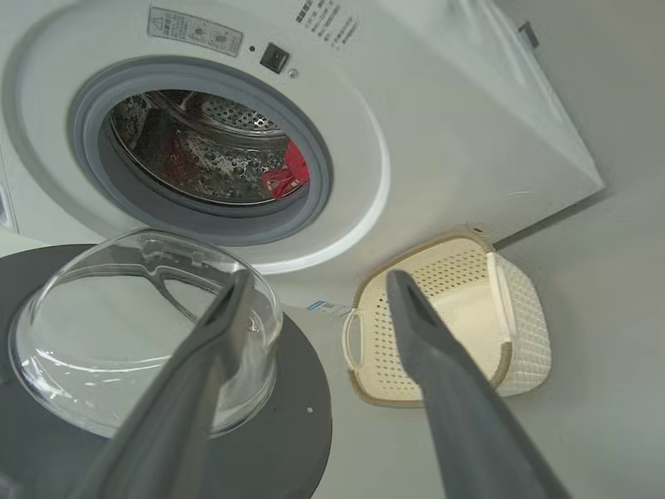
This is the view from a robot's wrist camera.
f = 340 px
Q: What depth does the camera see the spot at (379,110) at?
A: around 34.2 centimeters
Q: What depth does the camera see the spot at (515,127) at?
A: around 36.5 centimeters
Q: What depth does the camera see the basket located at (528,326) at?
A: around 42.2 centimeters
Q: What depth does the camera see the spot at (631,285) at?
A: around 42.0 centimeters
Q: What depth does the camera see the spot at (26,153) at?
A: around 38.7 centimeters
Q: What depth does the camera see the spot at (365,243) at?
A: around 53.2 centimeters
